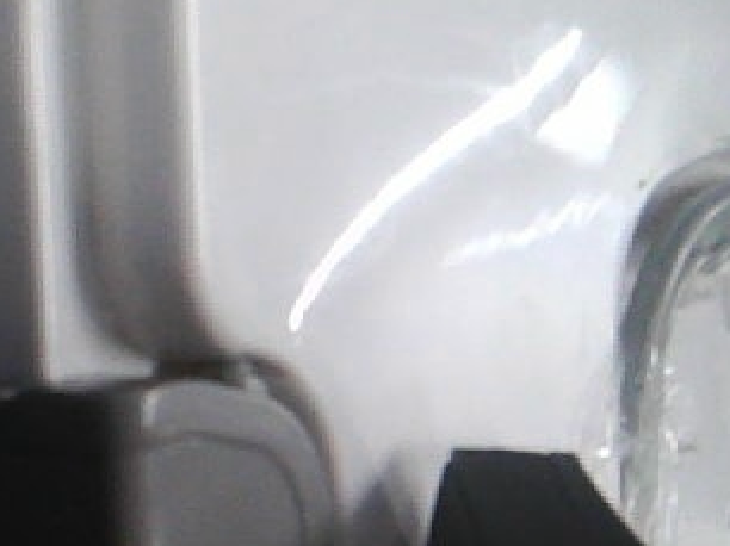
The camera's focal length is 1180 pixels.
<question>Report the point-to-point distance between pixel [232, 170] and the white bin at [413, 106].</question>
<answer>It comes to 27mm.</answer>
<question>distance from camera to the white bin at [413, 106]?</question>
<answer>That's 120mm.</answer>
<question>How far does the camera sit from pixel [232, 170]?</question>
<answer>The camera is 100mm from pixel [232, 170].</answer>
